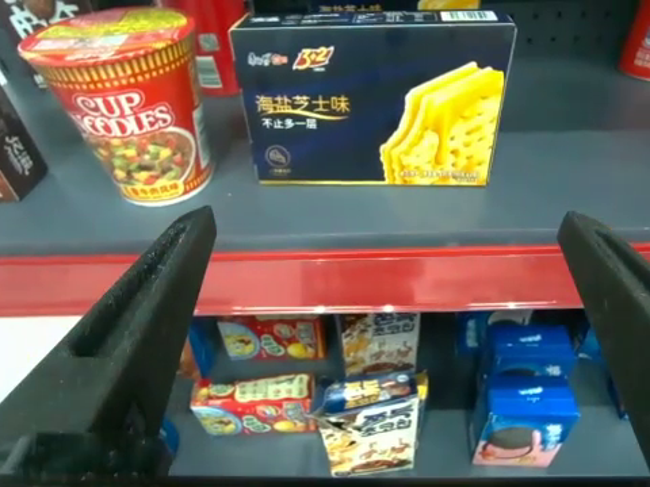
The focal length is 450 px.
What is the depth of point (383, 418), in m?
0.474
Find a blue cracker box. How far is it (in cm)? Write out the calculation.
Position in the image: (373, 99)
Opposite edges: (243, 98), (504, 98)
Size in the image = 504 − 243 = 261 px
True size ≈ 15.6 cm
Distance = focal length × true size / size in the image = 450 × 15.6 / 261 = 26.9 cm
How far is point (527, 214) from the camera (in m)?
0.281
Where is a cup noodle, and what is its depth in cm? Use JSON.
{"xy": [122, 100], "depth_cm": 24.0}
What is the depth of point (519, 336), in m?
0.553
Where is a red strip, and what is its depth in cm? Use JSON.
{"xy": [352, 276], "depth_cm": 26.7}
